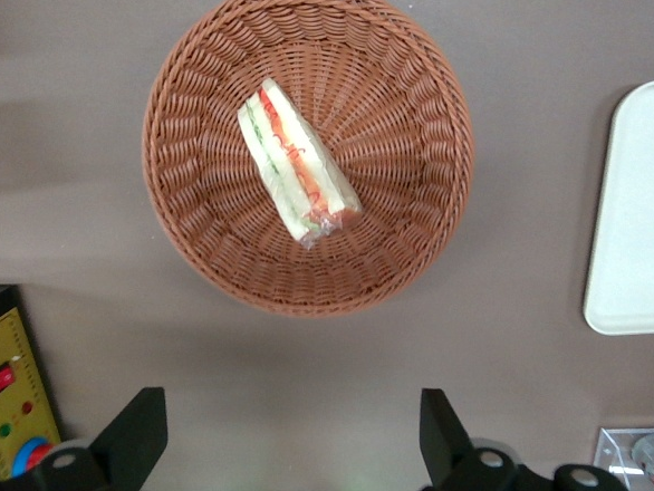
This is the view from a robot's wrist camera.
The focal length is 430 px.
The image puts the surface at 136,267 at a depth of 19.1 in.
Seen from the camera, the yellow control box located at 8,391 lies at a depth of 18.6 in.
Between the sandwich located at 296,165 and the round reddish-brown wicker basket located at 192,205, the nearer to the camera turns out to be the sandwich.
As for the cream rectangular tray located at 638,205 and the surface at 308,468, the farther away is the surface at 308,468.
